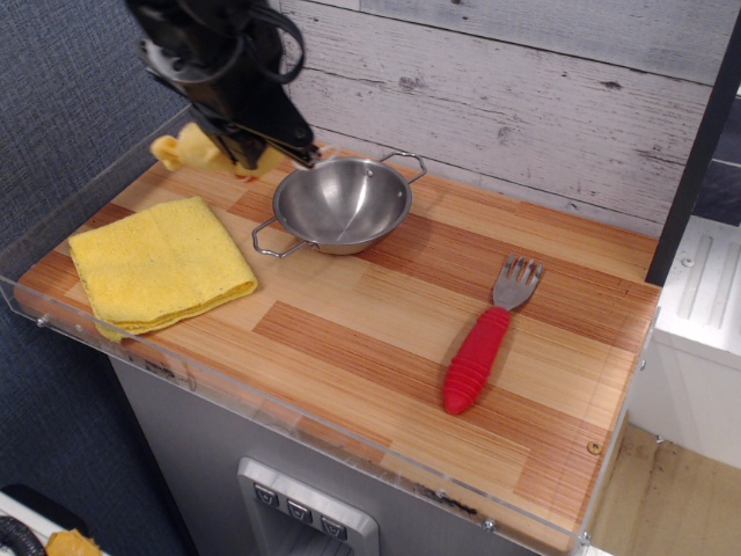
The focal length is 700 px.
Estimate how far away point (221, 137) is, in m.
0.380
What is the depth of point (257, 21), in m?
0.308
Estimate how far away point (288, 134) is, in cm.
33.6
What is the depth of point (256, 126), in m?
0.338
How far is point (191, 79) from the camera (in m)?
0.295
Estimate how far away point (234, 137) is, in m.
0.354
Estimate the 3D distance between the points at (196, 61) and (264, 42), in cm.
4.5
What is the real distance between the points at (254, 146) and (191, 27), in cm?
10.0
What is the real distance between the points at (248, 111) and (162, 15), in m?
0.080
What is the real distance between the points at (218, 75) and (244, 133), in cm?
5.9
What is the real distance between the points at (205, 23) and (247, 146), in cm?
10.2
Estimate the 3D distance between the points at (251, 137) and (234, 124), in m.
0.013
